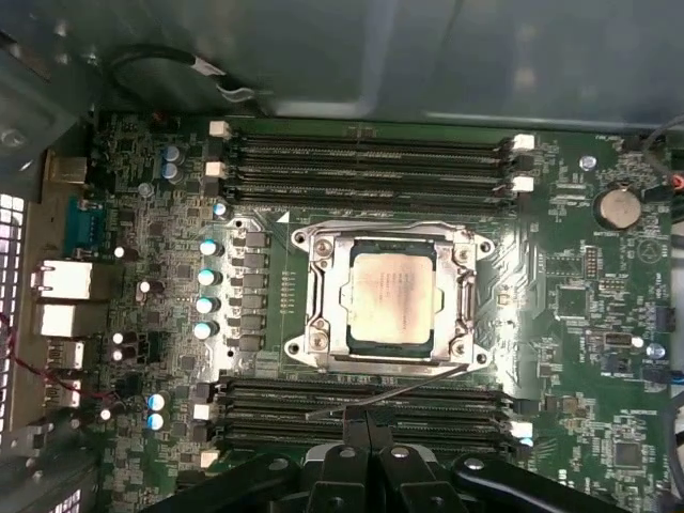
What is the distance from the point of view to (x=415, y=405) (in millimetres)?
210

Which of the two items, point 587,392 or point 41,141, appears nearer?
point 41,141

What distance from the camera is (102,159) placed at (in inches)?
8.70

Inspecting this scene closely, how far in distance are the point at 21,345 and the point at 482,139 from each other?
239 mm

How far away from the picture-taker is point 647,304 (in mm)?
215

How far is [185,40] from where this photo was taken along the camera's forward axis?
163 millimetres

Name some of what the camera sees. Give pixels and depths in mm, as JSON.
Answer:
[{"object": "motherboard", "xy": [577, 320], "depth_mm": 215}, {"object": "cpu", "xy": [392, 298], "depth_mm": 208}]

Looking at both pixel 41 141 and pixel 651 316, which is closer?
pixel 41 141

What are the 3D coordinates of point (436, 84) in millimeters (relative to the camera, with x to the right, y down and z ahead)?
(42, -78, 185)

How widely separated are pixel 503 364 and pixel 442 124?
0.420ft

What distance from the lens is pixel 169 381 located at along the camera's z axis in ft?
0.706

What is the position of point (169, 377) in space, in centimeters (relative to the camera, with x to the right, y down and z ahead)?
(-8.7, 5.9, 21.5)

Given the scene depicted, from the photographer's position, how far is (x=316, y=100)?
0.213 metres

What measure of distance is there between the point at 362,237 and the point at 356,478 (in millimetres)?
131

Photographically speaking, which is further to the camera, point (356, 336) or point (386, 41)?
point (356, 336)

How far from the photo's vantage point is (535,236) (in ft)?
0.714

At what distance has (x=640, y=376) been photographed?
0.212 meters

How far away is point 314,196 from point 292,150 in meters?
0.027
